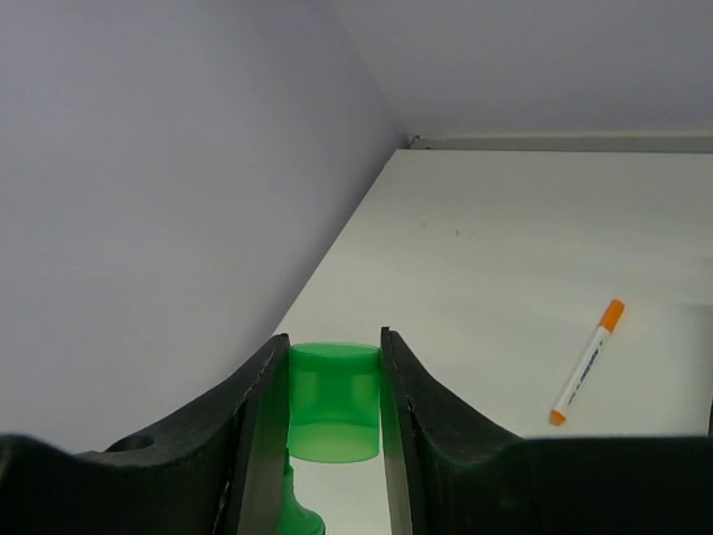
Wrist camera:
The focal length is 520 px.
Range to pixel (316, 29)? Around 67.6 cm.
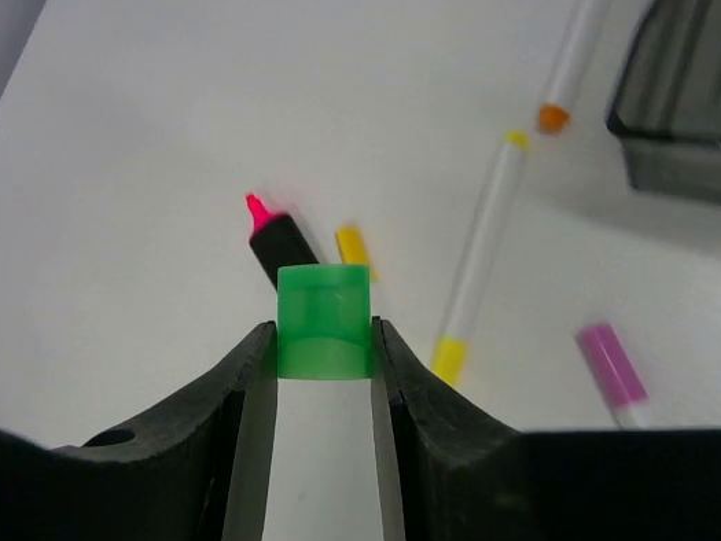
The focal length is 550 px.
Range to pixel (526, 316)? Around 22.2 cm.
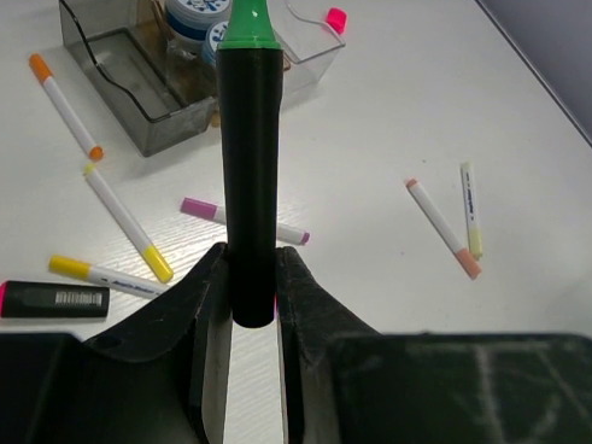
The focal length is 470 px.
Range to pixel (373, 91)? Around 58.5 cm.
